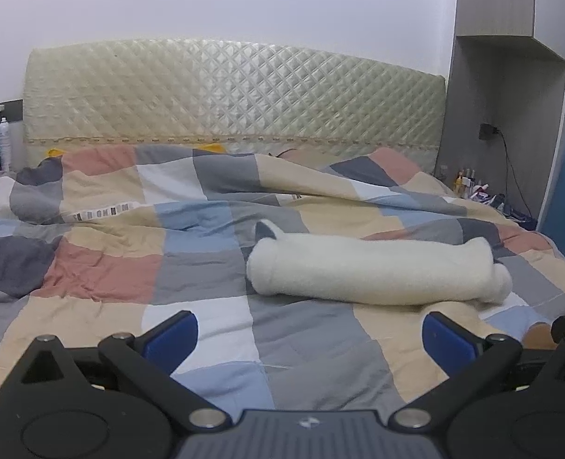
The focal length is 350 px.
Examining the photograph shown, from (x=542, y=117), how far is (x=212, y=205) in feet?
5.13

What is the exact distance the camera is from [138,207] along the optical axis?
0.78m

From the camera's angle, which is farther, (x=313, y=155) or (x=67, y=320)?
(x=313, y=155)

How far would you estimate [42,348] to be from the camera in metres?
0.08

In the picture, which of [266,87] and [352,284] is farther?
[266,87]

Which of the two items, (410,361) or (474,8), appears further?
(474,8)

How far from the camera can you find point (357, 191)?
0.94m

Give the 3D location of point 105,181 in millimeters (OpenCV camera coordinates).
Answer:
(-480, -129, 853)

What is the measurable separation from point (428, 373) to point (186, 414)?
42.4 cm

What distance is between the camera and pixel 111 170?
879mm

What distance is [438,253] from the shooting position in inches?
23.35

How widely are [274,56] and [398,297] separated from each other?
1.04 metres

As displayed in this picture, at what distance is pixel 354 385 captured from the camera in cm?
38.3

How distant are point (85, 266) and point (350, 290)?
1.643 feet

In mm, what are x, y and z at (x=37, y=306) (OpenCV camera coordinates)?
(-416, 125, 475)

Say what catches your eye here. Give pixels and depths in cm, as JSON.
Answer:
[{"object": "cream fleece garment", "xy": [377, 271], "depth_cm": 54.6}, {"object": "quilted headboard", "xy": [233, 89], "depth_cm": 121.2}, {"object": "grey wardrobe", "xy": [499, 81], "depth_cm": 151.0}, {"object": "checked quilt", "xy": [91, 267], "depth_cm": 60.9}]

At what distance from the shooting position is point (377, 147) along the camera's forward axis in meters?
1.43

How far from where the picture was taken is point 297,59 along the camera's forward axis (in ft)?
4.05
